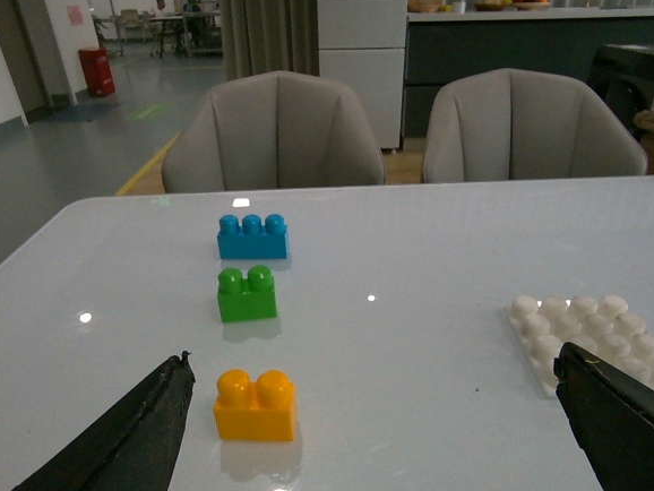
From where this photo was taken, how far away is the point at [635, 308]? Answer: 529 mm.
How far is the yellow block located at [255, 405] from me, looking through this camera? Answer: 364 mm.
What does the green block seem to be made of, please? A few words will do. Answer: Shiny plastic
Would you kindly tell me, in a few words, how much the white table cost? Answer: Can't tell from the photo
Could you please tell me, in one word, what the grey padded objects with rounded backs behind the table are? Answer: Chairs
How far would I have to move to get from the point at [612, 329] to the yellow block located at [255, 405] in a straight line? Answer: 367 mm.
